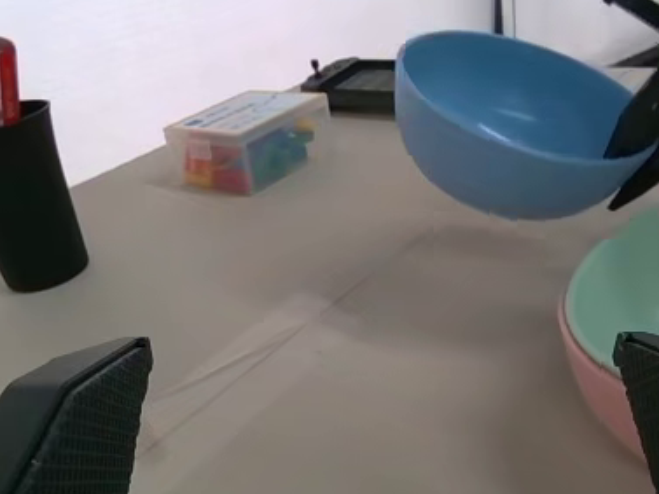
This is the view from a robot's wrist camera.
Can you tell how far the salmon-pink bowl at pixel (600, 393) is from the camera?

23.4 centimetres

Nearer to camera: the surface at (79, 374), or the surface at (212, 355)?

The surface at (79, 374)

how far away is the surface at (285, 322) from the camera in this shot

39.8 centimetres

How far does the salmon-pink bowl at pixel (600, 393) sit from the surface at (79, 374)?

20.0 centimetres

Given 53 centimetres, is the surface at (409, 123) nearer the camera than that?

Yes

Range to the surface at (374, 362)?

34.6 centimetres

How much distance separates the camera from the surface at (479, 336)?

34.7 centimetres

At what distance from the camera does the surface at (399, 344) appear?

35.5 centimetres

